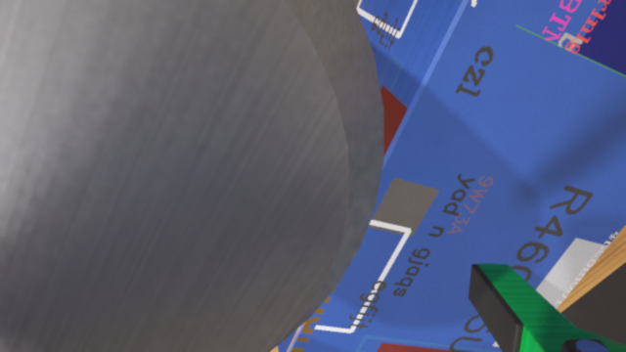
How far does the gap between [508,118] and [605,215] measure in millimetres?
52

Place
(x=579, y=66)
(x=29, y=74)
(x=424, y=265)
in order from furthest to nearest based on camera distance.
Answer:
(x=424, y=265) > (x=579, y=66) > (x=29, y=74)

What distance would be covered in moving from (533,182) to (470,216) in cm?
1.8

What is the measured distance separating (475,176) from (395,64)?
0.113ft

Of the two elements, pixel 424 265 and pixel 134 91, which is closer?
pixel 134 91

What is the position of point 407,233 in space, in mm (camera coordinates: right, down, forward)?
(25, 15, 115)

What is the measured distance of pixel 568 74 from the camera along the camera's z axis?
101mm

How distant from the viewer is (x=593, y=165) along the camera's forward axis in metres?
0.116

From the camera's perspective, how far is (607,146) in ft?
0.374

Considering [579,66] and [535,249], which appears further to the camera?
[535,249]

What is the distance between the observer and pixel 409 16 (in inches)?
4.23

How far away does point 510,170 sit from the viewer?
11.2 centimetres

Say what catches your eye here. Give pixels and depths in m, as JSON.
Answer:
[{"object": "can", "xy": [180, 170], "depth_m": 0.029}, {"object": "box", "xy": [481, 165], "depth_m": 0.109}]

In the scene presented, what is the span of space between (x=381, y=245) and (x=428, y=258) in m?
0.016

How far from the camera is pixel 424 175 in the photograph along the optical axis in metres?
0.107

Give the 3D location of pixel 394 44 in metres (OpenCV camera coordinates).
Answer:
(0.021, -0.033, 0.111)

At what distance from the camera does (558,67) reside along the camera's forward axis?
99 mm

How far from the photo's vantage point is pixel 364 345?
13.5 cm
